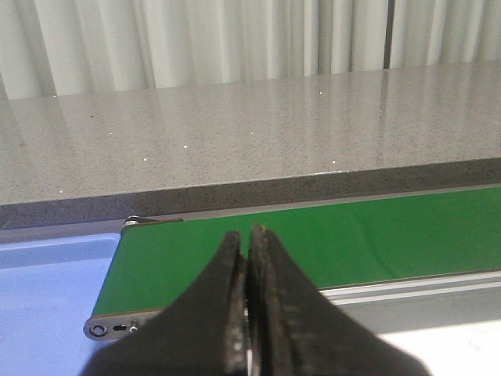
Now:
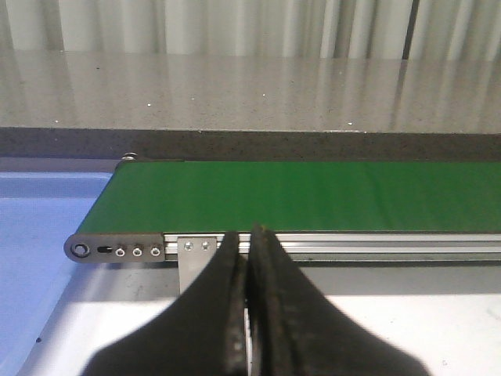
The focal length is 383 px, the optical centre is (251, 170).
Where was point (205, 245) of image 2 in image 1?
hidden
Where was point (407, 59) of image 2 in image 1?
[388, 69]
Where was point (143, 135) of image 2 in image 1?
[143, 196]
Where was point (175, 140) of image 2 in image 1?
[173, 198]
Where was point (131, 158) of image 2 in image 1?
[134, 222]
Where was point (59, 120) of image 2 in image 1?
[63, 189]
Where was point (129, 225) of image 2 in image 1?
[139, 301]
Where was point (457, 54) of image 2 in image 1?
[436, 58]
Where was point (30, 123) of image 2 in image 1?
[37, 196]
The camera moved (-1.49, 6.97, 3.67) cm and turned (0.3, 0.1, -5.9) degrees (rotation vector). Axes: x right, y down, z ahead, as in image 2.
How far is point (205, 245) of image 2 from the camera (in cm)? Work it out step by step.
Same point in image 1: hidden, so can't triangulate
Depth by eye ~ 33.2 cm
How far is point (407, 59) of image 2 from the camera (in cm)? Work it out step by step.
Same point in image 1: (388, 69)
Lens distortion: small
Corrected for the turn = (388, 69) rotated by (-0.3, -0.1, 5.9) degrees = (397, 86)
Parallax in y = 86 - 59 = 27 px
Pixels from centre = 86 - 170 = -84 px
Depth = (focal length * move down - pixels from centre * move ahead) / parallax = (383 * 6.97 - (-84) * 3.67) / 27 = (2669.51 - (-308.28)) / 27 = 2977.79 / 27 = 110.3 cm
